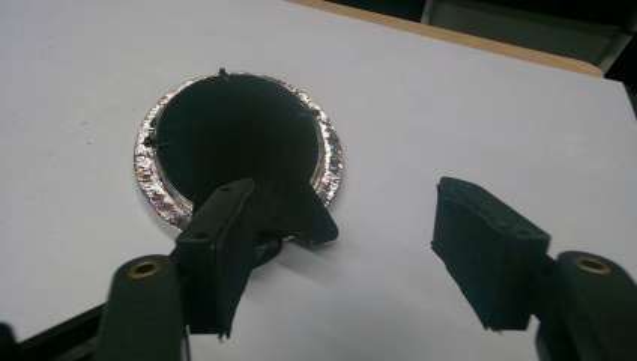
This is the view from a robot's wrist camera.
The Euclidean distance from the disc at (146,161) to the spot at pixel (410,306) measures 0.161 m.
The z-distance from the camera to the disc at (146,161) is 0.187 m.
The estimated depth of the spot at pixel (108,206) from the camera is 0.174 m.
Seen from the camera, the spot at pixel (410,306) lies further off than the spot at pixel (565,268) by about 0.086 m.
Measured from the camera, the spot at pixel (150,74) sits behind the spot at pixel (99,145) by 0.066 m.
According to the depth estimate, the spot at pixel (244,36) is 0.341 m from the camera.
